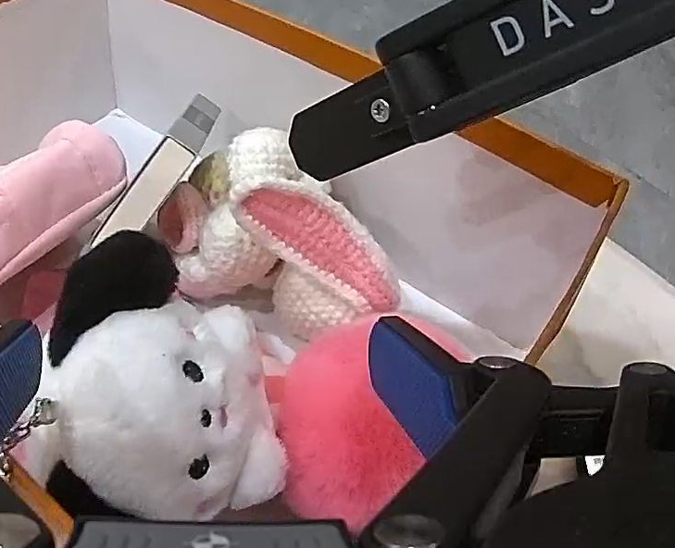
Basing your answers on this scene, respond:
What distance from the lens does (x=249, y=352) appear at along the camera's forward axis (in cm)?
21.6

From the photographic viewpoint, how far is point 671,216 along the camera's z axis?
105.4cm

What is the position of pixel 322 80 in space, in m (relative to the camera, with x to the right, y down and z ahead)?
(-0.006, -0.087, 0.302)

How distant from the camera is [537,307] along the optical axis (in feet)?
0.947

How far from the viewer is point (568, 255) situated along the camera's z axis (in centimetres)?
26.5

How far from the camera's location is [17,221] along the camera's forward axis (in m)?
0.248

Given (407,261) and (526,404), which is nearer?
(526,404)

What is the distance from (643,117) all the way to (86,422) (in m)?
1.290

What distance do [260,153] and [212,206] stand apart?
2.9 cm

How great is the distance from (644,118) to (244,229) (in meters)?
1.182

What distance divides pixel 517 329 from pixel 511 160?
3.16 inches

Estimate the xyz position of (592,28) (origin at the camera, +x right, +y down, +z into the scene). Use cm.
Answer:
(4.5, -3.9, 10.6)

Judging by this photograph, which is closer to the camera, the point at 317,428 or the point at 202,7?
the point at 317,428

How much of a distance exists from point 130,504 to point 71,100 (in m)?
0.278

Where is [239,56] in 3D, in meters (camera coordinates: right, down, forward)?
(-0.046, -0.106, 0.322)

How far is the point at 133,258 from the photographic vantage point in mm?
197

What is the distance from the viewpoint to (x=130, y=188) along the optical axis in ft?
0.866

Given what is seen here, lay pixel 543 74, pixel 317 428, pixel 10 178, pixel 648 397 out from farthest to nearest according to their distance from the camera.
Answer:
pixel 10 178
pixel 317 428
pixel 543 74
pixel 648 397

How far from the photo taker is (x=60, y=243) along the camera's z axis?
0.270 m

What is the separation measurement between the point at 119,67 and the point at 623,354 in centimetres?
32.4

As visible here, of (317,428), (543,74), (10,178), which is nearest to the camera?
(543,74)

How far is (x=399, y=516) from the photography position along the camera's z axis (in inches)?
2.78

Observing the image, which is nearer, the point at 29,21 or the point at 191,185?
the point at 191,185
